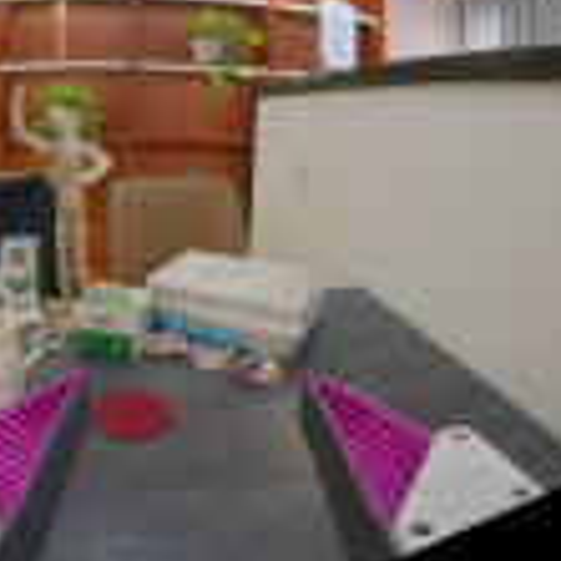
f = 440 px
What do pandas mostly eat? Bamboo.
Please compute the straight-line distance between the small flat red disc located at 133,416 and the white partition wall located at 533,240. 0.51 meters
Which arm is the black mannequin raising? The mannequin is light wood-coloured, not black; the arm on the photo's left is raised.
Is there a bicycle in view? No, there is no bicycle in view.
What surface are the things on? They are on a dark grey desk or tabletop.
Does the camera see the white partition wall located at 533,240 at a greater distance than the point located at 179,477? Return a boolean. true
